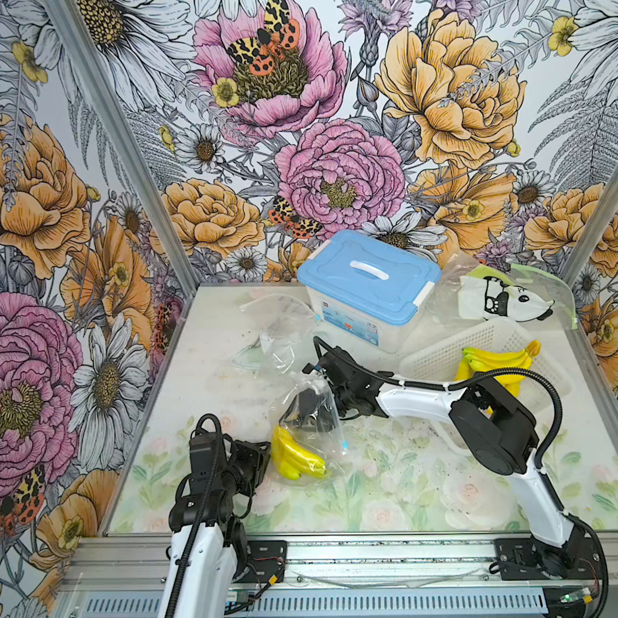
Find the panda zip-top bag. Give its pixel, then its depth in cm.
(534, 294), 105.3 cm
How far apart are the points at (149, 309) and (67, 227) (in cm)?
33.1
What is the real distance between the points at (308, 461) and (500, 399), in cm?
40.2
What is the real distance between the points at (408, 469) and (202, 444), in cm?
44.8
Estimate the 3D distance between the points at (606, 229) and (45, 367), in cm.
133.8
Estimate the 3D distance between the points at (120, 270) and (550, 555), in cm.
105.5
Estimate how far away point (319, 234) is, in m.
1.15
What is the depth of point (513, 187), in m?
1.03
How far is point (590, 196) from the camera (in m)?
1.05
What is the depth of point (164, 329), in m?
1.12
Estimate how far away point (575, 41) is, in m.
0.79
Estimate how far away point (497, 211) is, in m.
1.09
